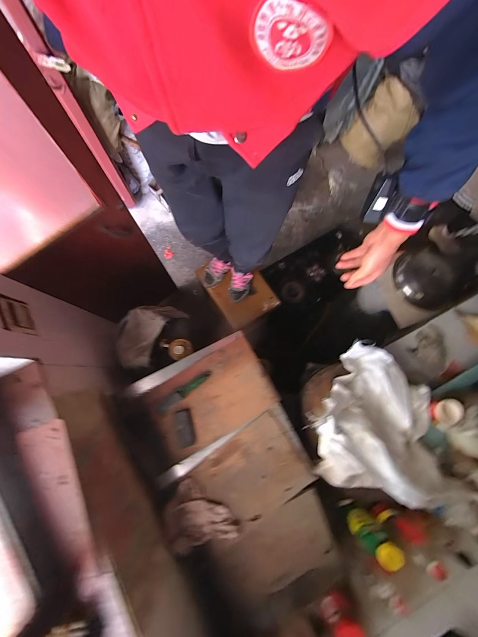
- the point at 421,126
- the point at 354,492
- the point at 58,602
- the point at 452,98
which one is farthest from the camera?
the point at 354,492

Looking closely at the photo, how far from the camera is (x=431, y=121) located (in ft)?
0.992

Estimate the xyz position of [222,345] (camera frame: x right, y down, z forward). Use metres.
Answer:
(-0.058, 0.098, 0.901)

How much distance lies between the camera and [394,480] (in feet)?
2.352

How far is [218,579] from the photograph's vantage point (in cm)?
73.8

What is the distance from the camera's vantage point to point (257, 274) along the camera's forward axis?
1172 millimetres

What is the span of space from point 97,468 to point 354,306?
63.60 inches

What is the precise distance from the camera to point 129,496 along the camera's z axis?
680mm

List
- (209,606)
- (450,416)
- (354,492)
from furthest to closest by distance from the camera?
(354,492)
(450,416)
(209,606)

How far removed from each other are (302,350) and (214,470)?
0.878 metres

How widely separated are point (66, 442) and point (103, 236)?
702 mm

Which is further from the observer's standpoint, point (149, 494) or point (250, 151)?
point (149, 494)

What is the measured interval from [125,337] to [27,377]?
0.308 m

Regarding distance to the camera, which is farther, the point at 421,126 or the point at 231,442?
the point at 231,442

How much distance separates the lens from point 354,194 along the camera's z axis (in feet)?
5.876

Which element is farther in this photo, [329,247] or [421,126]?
[329,247]

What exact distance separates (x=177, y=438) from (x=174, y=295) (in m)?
0.972

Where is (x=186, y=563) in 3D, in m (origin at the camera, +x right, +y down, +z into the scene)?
(-0.160, 0.747, 0.770)

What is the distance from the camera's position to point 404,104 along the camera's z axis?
1.431 m

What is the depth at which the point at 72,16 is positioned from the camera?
15.1cm

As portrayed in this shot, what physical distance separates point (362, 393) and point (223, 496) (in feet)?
1.852

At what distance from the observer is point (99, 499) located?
22.82 inches

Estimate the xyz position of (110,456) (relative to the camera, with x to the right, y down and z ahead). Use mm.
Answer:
(-348, 375, 685)
